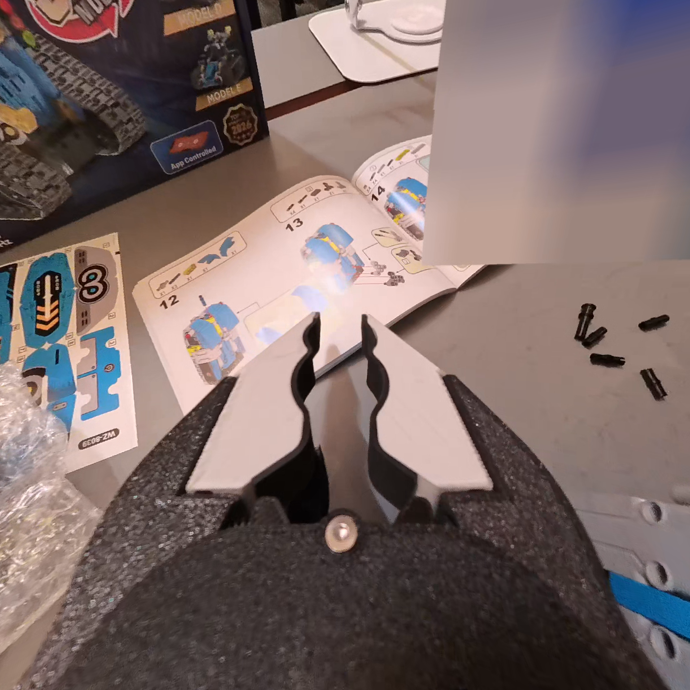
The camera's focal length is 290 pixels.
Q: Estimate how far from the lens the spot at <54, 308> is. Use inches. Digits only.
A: 7.8
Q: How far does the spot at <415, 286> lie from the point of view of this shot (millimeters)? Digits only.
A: 177
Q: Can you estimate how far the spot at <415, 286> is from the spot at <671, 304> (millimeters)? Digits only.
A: 165
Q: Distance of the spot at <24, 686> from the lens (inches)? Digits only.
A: 1.5
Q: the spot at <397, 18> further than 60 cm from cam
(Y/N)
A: N.
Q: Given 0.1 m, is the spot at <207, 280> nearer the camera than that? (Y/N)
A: N.
